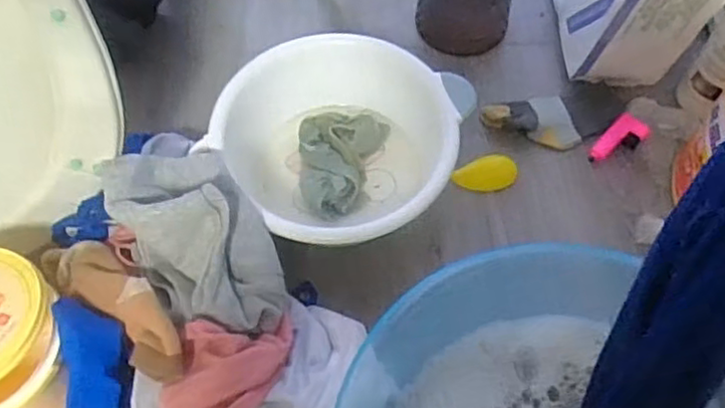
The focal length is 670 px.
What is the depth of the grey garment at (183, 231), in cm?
60.8
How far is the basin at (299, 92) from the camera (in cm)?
72.5
